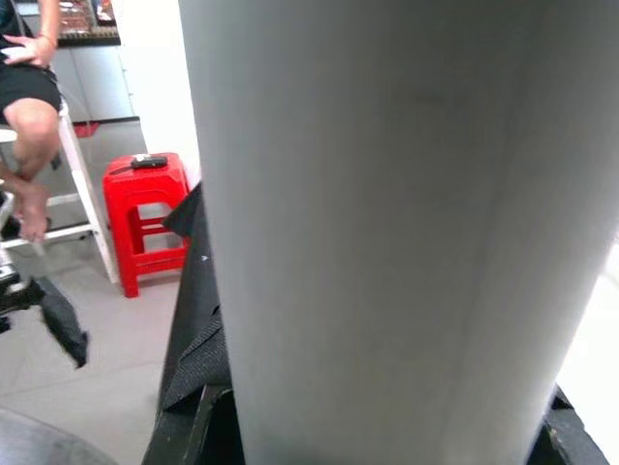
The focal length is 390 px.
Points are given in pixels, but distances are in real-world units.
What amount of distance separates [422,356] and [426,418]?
0.46 inches

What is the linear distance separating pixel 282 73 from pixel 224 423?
0.187 ft

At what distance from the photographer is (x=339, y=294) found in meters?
0.049

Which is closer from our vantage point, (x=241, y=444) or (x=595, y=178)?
(x=595, y=178)

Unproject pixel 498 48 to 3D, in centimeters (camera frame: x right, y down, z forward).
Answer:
(1.8, -1.7, 3.7)

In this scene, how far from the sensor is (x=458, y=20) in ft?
0.119

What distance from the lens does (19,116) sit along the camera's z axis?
3.350 feet

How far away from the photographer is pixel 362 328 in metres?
0.050

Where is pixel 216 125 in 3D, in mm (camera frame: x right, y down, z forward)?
(-12, -13, 49)

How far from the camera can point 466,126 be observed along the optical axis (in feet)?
0.132

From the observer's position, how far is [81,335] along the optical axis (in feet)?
0.893

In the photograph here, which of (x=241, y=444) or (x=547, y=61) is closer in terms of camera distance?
(x=547, y=61)

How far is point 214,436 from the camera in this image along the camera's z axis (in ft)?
0.209

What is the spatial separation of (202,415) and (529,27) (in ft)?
0.225

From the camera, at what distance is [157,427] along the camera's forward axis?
6.5cm

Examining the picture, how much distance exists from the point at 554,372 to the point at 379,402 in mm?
27

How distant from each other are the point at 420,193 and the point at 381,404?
0.031m

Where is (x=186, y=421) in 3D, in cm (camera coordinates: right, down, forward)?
(-2.1, 3.2, 6.5)

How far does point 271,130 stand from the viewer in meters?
0.045

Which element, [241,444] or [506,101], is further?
[241,444]

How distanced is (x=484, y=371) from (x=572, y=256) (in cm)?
1.9
